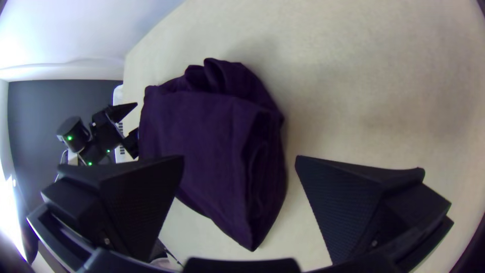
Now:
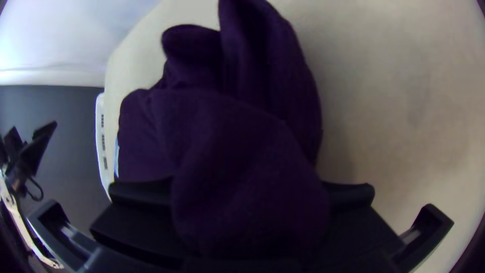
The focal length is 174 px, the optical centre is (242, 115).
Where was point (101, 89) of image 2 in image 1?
[118, 81]
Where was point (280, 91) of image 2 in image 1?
[217, 71]
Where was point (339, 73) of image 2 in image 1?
[260, 61]
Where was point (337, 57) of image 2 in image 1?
[260, 52]
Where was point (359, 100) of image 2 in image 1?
[270, 75]
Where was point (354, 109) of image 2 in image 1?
[267, 80]
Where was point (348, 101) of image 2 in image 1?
[264, 76]
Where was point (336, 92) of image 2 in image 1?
[258, 72]
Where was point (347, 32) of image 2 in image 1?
[266, 37]
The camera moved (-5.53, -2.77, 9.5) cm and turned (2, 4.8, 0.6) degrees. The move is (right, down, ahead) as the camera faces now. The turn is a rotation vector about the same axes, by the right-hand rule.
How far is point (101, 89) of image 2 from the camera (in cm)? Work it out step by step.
Same point in image 1: (118, 81)
Lens distortion: too large to triangulate
Depth ~ 117.7 cm
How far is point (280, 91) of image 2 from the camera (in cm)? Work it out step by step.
Same point in image 1: (217, 71)
Lens distortion: small
With the camera's turn undone = (217, 71) rotated by (-2, -4.8, -0.6) degrees = (202, 77)
Parallax in x = 202 - 280 = -78 px
Pixels from centre = 202 - 242 = -40 px
Depth = (focal length * move right - pixels from centre * move ahead) / parallax = (174 * (-5.53) - (-40) * 9.5) / (-78) = (-962.22 - (-380)) / (-78) = -582.22 / (-78) = 7.5 cm
